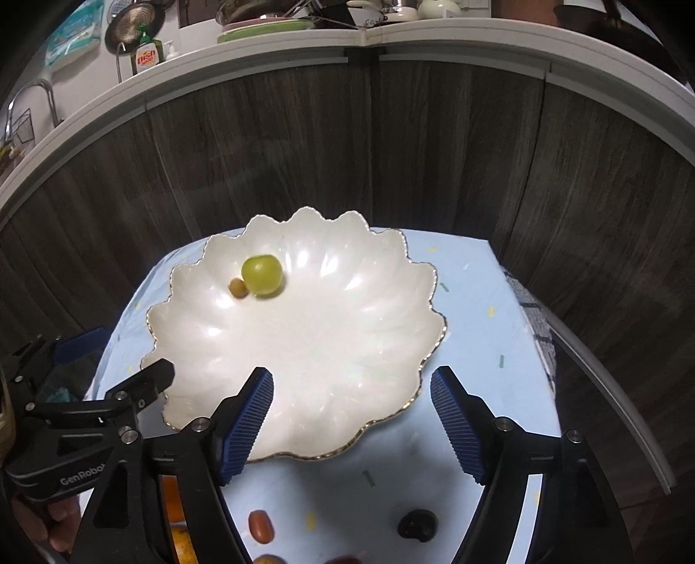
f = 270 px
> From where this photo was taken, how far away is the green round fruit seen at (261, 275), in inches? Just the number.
11.0
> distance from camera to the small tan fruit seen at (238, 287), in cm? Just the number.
29.7
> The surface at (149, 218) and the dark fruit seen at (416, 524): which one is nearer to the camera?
dark fruit seen at (416, 524)
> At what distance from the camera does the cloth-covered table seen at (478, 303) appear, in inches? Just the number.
11.2
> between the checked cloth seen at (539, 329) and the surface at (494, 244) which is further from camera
surface at (494, 244)
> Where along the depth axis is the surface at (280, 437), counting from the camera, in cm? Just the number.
18.7
